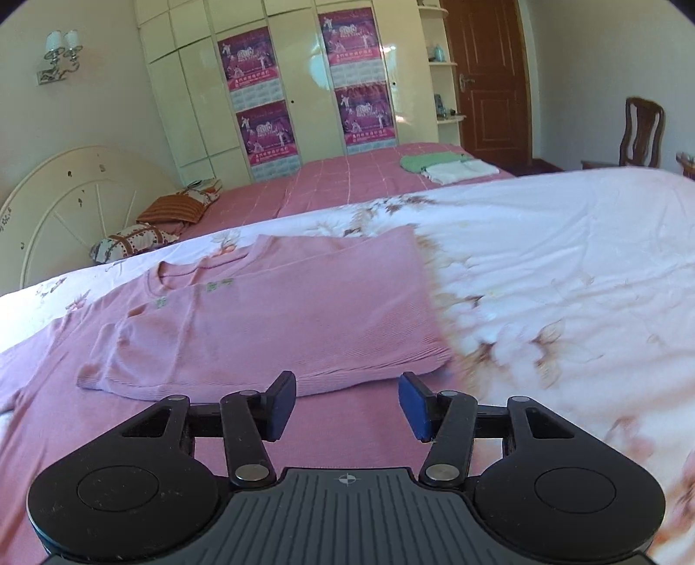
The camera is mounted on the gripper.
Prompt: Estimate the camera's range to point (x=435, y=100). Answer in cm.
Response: roughly 223.5 cm

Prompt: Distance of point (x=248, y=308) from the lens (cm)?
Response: roughly 29.3 cm

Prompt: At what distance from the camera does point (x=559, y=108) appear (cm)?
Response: roughly 203.8 cm

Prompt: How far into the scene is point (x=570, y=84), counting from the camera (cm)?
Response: roughly 174.7 cm

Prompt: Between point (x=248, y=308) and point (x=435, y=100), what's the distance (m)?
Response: roughly 2.677 m

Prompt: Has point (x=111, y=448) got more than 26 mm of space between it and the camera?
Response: yes

